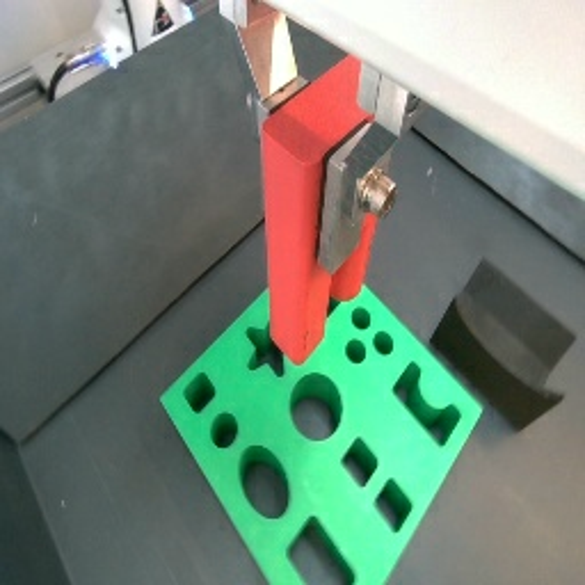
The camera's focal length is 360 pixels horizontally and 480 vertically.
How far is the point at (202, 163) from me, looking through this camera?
roughly 46.3 cm
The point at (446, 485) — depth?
roughly 37.5 cm
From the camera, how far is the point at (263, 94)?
roughly 13.0 cm
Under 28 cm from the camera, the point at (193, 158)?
nope
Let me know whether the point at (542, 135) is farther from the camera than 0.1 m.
nope
